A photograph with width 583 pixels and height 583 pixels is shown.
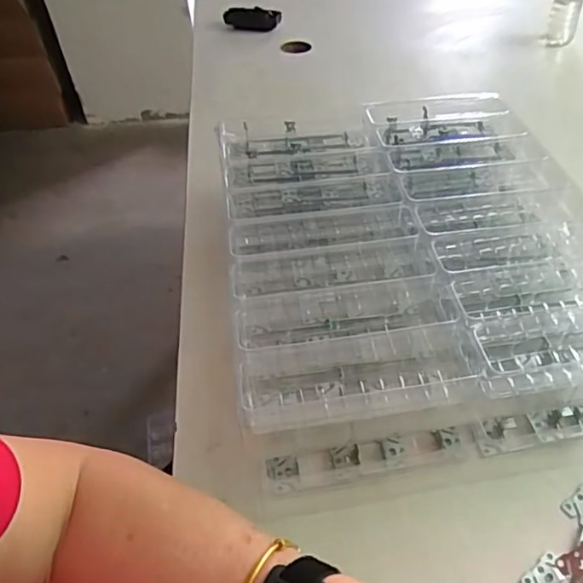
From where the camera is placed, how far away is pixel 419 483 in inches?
15.87

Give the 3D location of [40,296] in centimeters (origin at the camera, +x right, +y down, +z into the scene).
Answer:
(-70.5, 1.7, 163.8)

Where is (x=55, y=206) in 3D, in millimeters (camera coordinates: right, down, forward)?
(-776, -278, 1934)

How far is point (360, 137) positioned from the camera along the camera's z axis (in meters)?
0.634

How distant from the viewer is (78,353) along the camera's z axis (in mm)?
1479

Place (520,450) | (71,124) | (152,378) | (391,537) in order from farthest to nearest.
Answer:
(71,124) → (152,378) → (520,450) → (391,537)

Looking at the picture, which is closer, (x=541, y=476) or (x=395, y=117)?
(x=541, y=476)

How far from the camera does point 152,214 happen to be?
1828 millimetres

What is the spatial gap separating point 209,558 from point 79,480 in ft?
0.335

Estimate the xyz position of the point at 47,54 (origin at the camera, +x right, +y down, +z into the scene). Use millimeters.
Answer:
(-902, -883, 2207)

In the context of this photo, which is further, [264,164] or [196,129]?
[196,129]

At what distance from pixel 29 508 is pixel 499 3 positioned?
4.189ft

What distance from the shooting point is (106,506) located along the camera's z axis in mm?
345

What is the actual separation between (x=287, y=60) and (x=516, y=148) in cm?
62.1

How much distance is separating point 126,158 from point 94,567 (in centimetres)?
190.0

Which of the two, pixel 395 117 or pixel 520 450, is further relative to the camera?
pixel 395 117

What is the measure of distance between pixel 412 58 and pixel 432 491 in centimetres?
104.9

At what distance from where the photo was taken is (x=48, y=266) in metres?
1.737

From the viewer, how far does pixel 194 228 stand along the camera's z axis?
2.177ft

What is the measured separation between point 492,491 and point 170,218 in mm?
1540

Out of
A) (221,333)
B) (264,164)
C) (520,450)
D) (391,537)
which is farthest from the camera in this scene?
(264,164)

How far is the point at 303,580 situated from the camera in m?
0.297

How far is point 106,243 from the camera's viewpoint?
5.860 feet
